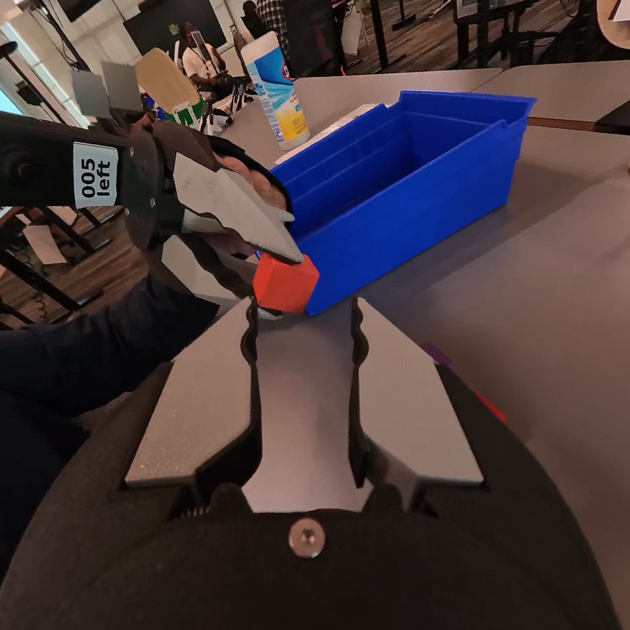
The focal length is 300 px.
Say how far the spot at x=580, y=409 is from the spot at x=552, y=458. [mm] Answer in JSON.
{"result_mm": 41}

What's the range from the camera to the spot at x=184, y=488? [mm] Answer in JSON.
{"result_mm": 59}

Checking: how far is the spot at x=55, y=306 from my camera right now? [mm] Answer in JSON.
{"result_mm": 2872}

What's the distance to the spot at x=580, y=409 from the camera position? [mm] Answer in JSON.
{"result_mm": 208}

